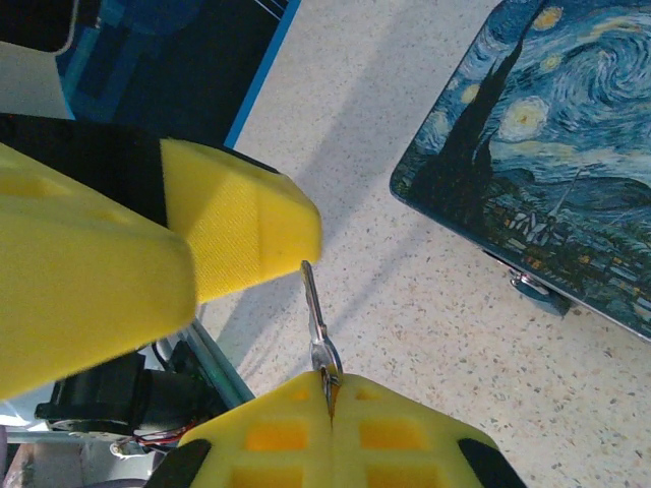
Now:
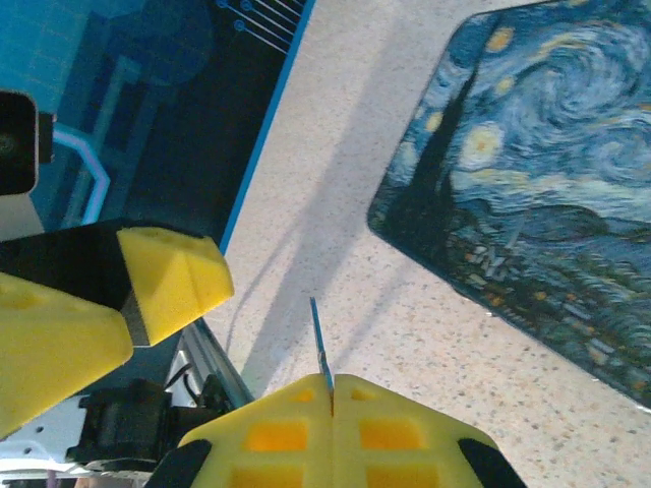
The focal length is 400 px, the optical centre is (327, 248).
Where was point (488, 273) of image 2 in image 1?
[528, 238]
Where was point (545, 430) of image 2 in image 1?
[546, 393]
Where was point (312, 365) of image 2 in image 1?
[300, 333]
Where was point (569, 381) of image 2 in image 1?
[572, 349]
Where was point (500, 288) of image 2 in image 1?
[541, 252]
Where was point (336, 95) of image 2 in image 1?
[336, 66]
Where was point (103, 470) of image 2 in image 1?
[70, 430]
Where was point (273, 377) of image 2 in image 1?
[254, 344]
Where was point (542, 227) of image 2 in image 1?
[589, 196]
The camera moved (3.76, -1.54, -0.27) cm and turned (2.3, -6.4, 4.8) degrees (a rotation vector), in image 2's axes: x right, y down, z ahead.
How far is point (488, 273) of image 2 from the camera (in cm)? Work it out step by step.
Same point in image 1: (528, 238)
Lens distortion: small
Without the rotation = (528, 238) rotated by (-2.3, 6.4, -4.8) degrees = (586, 234)
Shift in x = 586 - 488 = 98 px
Pixels from centre = 586 - 327 = 259 px
Depth = (focal length * move right - pixels from centre * move ahead) / shift = (400 * 3.76 - 259 * (-0.27)) / 98 = (1504 - (-69.93)) / 98 = 1573.93 / 98 = 16.1 cm
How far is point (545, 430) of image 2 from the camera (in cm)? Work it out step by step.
Same point in image 1: (546, 393)
Lens distortion: small
Without the rotation = (546, 393) rotated by (-2.3, 6.4, -4.8) degrees = (626, 400)
Shift in x = 626 - 545 = 81 px
Pixels from centre = 626 - 327 = 299 px
Depth = (focal length * move right - pixels from centre * move ahead) / shift = (400 * 3.76 - 299 * (-0.27)) / 81 = (1504 - (-80.73)) / 81 = 1584.73 / 81 = 19.6 cm
